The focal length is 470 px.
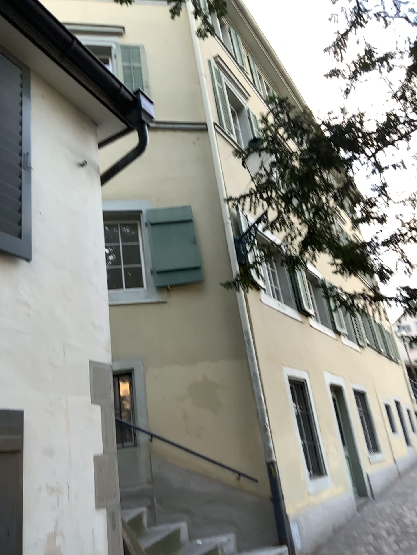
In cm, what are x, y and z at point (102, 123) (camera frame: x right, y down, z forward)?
(-98, -140, 427)

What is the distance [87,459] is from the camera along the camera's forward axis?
2939 mm

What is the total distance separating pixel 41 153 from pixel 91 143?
0.78 meters

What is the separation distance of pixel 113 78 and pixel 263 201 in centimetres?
199

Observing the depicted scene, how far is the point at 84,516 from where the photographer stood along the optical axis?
2.78m

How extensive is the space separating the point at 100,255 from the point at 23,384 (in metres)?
1.30

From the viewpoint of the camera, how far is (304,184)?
309 centimetres

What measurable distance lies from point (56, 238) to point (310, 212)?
179 centimetres

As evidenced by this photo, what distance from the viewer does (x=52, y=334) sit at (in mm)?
3000

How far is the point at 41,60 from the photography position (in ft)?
11.8

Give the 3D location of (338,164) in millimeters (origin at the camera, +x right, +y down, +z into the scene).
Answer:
(878, -755, 3152)

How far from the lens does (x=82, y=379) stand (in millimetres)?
3119

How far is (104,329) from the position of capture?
3443mm

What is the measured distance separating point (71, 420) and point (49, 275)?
3.17ft

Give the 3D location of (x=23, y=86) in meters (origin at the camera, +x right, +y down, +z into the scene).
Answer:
(-1.36, -1.40, 3.42)

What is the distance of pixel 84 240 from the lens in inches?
142

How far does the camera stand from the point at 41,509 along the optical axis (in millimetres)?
2520
